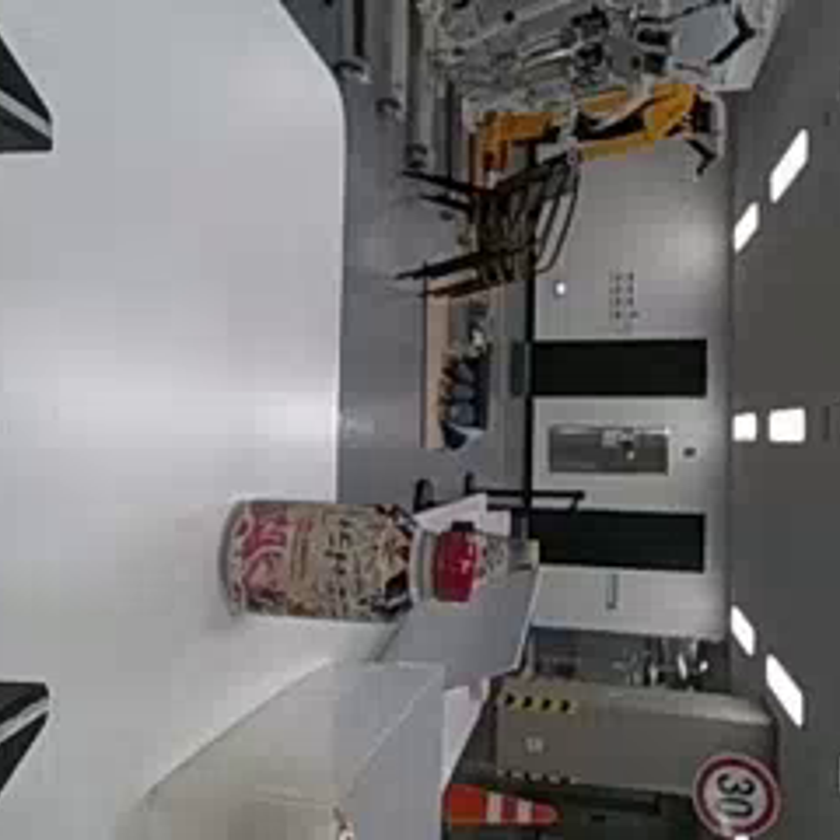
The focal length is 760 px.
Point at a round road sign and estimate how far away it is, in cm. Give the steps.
Location: (736, 792)
Opposite edges: (694, 796), (778, 796)
Apparent span = 778 − 694 = 84 px
Actual span ≈ 45.2 cm
Depth = focal length × actual span / apparent span = 760 × 45.2 / 84 = 409.0 cm
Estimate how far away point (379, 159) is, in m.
3.779
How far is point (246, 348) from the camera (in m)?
0.450
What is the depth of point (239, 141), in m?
0.437
